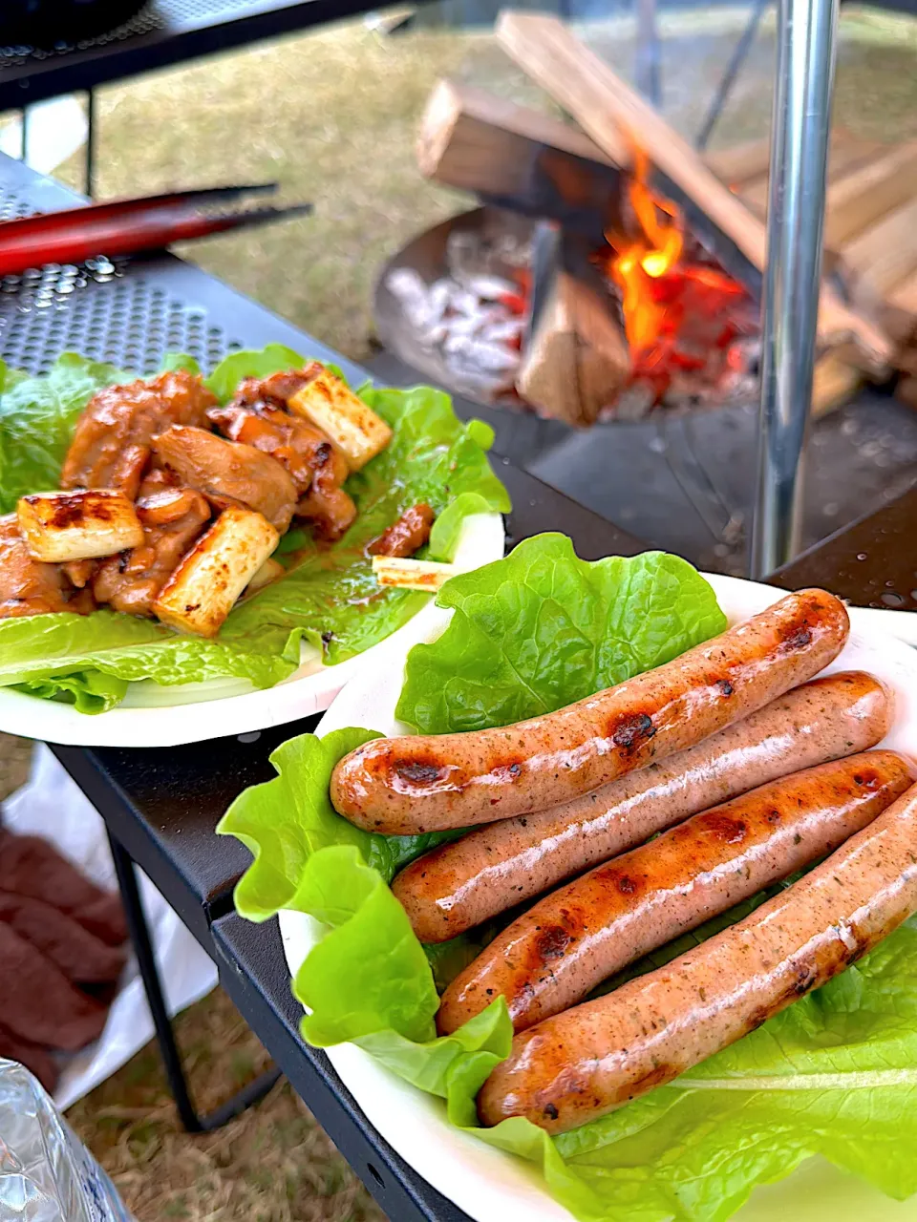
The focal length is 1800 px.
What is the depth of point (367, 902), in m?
0.500
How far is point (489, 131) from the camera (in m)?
1.147
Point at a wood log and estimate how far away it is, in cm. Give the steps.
Position in the image: (662, 151)
Edge pixels: (504, 15), (889, 359)
Size in pixels = √((889 − 504)² + (359 − 15)²) = 516 px
Real size ≈ 34.2 cm
Distance from the camera = focal length × real size ÷ size in pixels = 1800 × 34.2 ÷ 516 = 119.3 cm
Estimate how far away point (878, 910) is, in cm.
53.5
